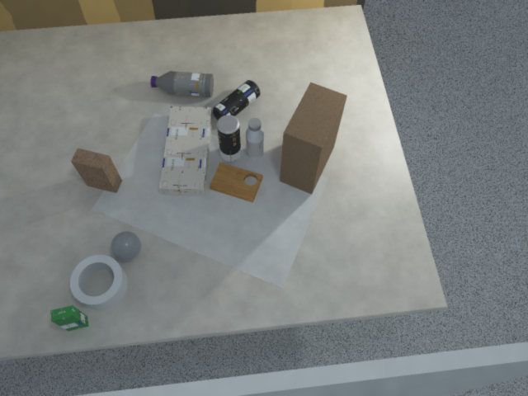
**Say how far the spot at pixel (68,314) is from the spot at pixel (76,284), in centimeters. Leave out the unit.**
9.3

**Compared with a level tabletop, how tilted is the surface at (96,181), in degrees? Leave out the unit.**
90

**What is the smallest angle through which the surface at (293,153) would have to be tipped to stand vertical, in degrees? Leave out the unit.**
0

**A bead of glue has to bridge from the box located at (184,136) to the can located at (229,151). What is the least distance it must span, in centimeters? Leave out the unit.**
2.9

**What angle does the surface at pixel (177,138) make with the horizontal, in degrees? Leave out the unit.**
0

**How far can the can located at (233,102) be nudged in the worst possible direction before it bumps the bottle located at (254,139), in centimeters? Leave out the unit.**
8.6

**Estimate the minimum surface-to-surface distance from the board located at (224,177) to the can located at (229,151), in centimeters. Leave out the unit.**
1.3

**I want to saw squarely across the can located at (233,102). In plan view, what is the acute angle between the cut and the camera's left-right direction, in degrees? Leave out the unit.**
42

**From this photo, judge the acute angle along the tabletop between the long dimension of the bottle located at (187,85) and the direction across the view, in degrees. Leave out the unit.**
5

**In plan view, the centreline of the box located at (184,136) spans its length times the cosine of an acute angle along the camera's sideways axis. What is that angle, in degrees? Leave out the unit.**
88

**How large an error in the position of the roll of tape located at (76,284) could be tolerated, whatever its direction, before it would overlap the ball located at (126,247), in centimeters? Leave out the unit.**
0.7

